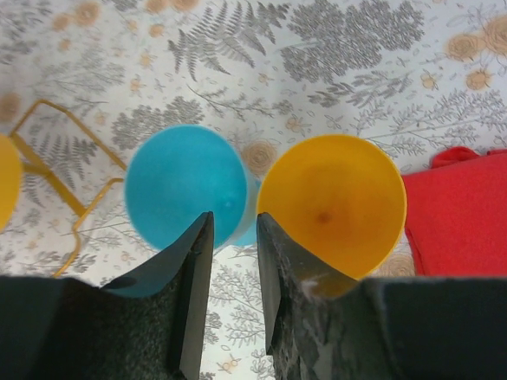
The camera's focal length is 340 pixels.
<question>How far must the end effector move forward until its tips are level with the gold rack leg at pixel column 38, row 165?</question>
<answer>20 cm</answer>
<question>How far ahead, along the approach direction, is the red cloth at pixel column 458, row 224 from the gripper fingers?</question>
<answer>8 cm</answer>
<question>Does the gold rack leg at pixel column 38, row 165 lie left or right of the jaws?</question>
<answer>left</answer>
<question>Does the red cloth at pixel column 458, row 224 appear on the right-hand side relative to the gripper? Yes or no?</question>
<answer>yes</answer>
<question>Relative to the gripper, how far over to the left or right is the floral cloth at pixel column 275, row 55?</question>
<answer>right 4 cm</answer>
